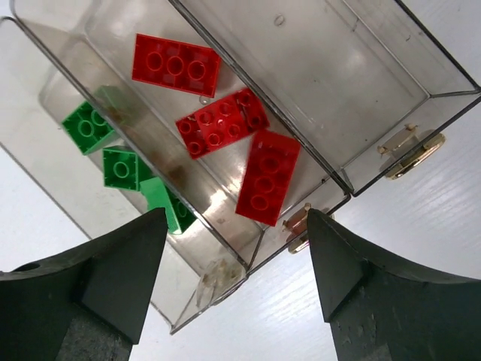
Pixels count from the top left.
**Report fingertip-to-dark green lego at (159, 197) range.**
Approximately 3.6 inches.

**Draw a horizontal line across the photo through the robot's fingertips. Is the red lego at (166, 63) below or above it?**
In the photo, the red lego at (166, 63) is above the robot's fingertips.

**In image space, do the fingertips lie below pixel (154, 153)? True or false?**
True.

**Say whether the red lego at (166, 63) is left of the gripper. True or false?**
true

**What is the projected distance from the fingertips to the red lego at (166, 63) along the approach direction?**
4.4 inches from the fingertips.

